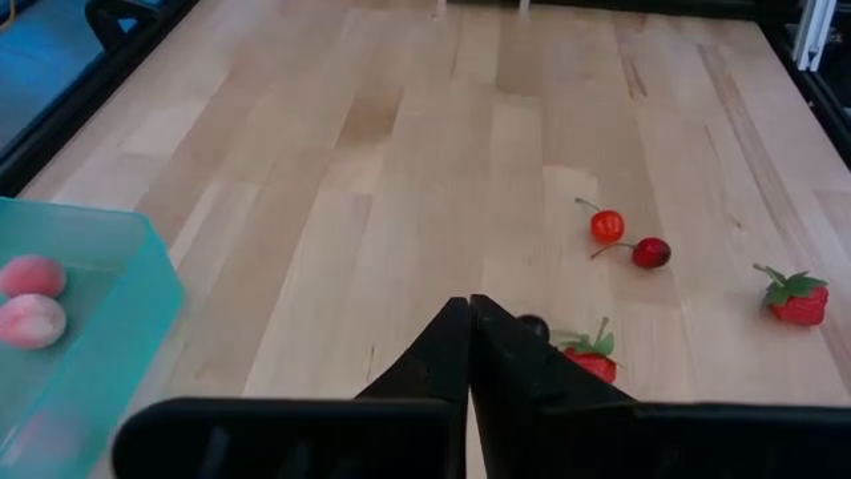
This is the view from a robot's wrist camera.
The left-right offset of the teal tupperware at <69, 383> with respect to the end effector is 19 centimeters left.
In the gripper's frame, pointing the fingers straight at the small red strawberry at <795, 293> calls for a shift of 23 centimeters right and 7 centimeters down.
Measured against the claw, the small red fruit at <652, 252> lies right.
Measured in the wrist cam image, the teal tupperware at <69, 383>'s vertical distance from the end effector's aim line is 8 centimeters down.
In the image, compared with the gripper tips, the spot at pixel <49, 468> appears lower.
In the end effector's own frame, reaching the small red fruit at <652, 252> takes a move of 15 centimeters right, 6 centimeters down and 20 centimeters forward.
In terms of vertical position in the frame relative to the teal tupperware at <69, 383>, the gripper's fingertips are further up.
